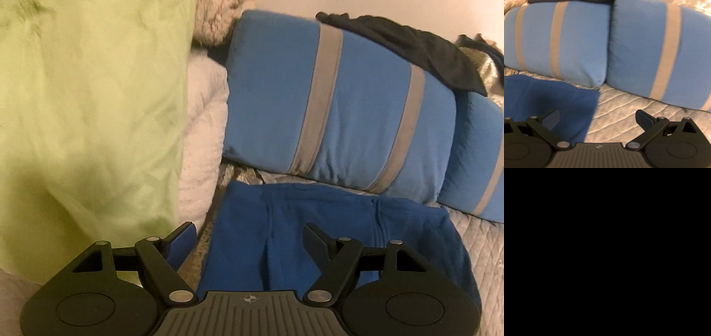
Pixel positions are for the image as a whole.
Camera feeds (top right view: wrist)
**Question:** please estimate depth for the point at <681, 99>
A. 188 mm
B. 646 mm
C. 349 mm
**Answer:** C. 349 mm

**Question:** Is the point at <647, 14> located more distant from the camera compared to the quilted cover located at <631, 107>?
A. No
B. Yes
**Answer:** A. No

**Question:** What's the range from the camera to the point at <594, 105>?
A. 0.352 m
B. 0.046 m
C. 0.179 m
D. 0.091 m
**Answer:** A. 0.352 m

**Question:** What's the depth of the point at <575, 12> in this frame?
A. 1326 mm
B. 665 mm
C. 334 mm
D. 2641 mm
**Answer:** C. 334 mm

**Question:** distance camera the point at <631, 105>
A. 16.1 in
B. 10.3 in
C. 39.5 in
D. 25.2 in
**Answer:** A. 16.1 in

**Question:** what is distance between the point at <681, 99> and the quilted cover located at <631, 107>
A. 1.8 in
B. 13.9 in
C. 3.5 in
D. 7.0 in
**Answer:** D. 7.0 in

